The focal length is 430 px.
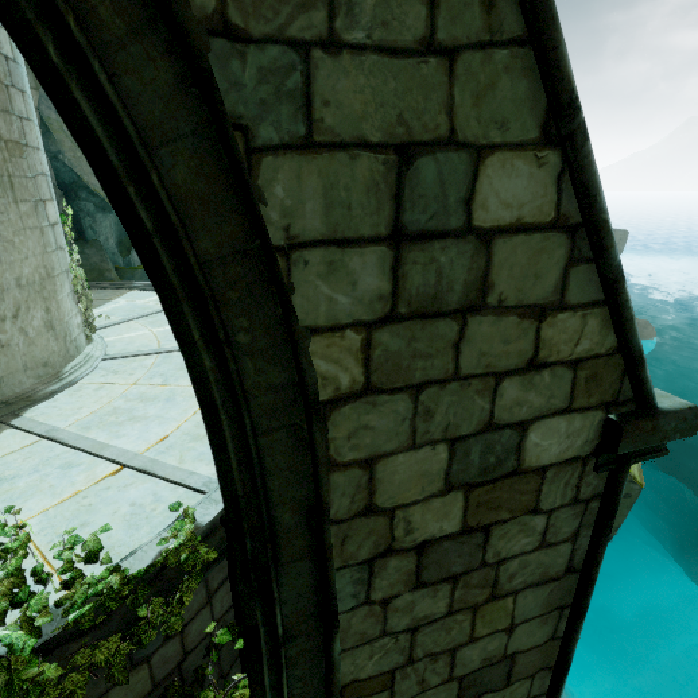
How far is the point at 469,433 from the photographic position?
2020 millimetres

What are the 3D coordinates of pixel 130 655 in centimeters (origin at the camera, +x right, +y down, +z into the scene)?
(-177, 247, 327)

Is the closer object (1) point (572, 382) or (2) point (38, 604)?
(1) point (572, 382)

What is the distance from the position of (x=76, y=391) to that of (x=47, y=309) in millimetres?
1401

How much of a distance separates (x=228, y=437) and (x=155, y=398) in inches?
208

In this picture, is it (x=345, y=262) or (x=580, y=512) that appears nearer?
(x=345, y=262)

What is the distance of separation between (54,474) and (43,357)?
2.79 m

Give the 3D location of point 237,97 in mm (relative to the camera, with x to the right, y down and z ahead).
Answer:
(-323, -718, 1238)

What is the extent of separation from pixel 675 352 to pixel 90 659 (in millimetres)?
55147

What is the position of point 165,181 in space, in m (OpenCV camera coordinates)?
(-0.56, -0.51, 1.28)

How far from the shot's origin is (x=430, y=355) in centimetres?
179

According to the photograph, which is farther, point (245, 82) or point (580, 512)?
point (580, 512)

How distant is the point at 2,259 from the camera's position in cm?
575

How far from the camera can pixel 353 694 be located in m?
2.38

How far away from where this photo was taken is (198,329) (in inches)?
60.5

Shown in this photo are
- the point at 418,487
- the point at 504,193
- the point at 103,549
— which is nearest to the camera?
the point at 504,193

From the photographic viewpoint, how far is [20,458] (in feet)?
15.8

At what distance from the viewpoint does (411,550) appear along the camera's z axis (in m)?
2.14

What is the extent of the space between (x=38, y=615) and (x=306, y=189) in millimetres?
3596

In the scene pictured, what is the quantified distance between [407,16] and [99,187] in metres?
15.6

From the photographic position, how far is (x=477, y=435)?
2.05m

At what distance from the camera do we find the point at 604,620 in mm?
9801

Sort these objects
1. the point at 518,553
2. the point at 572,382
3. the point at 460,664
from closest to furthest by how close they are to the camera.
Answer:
the point at 572,382 → the point at 518,553 → the point at 460,664
